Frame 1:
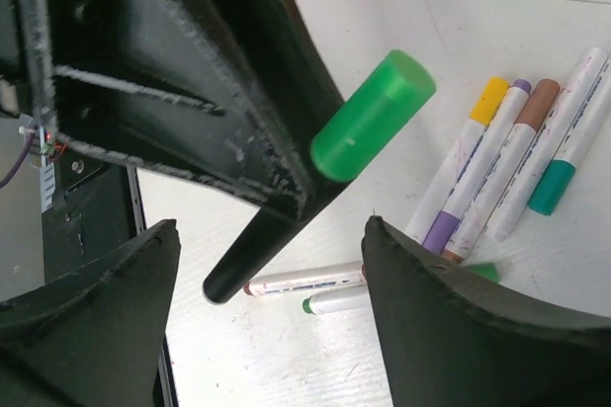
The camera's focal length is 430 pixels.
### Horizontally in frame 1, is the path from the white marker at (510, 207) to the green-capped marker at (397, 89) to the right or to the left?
left

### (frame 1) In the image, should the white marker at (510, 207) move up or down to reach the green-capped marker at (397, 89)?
up

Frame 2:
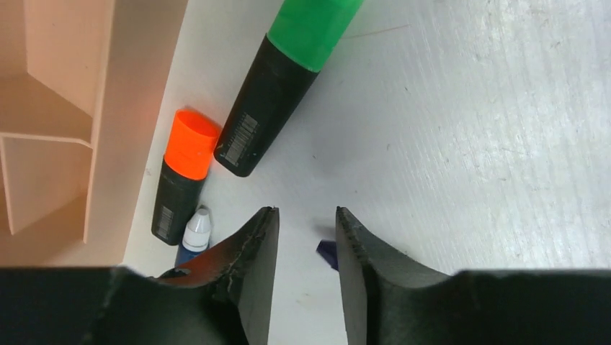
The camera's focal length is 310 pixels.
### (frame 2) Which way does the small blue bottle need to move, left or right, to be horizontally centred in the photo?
right

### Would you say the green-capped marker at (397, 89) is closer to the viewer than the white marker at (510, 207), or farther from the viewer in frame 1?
closer

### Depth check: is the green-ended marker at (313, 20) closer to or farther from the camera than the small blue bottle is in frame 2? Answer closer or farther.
closer

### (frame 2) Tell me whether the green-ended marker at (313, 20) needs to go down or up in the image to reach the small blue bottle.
down

